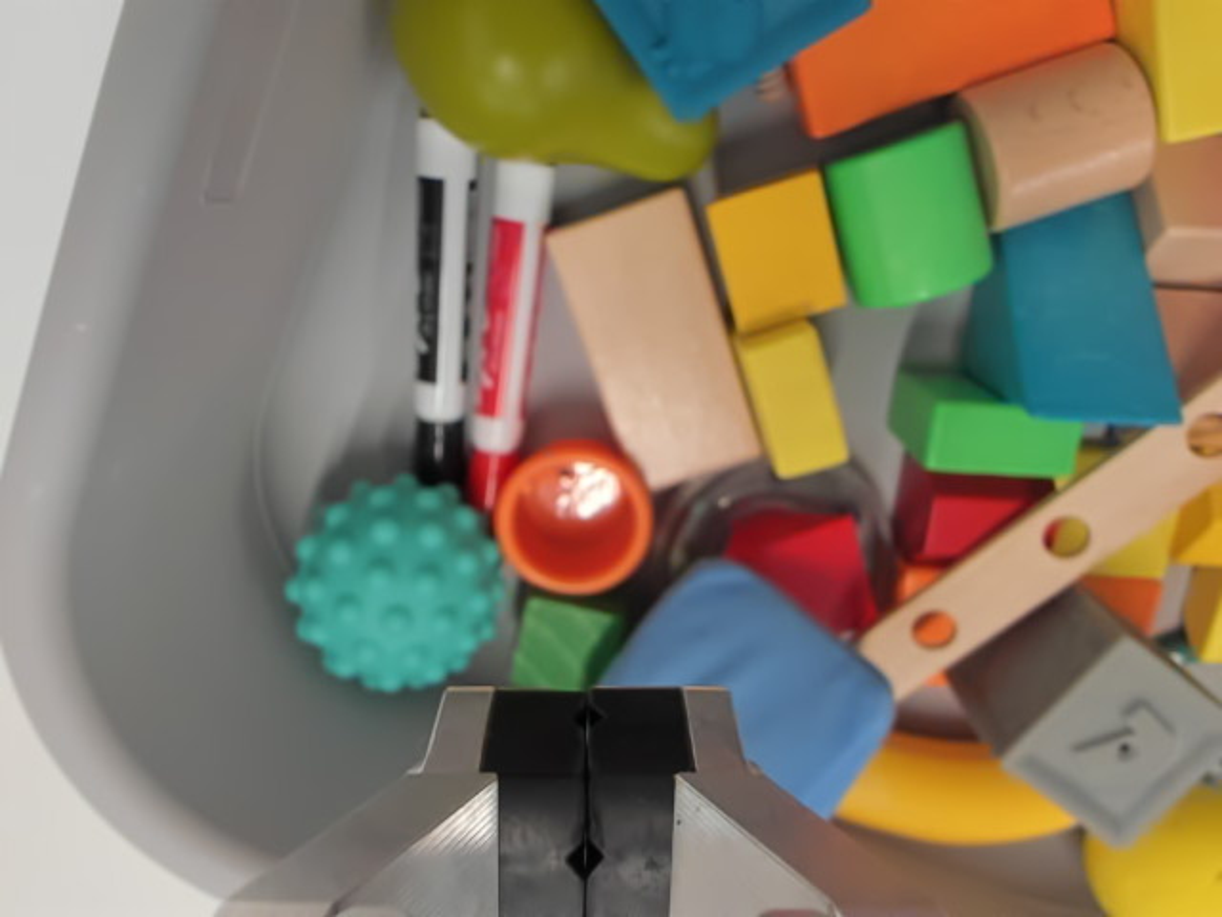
Q: Would turning the camera right swing it toward or away from the red block at (808, 553)?
A: toward
Q: If a hand at the photo's centre retreats from the red block at (808, 553), does it go left or right?
A: left
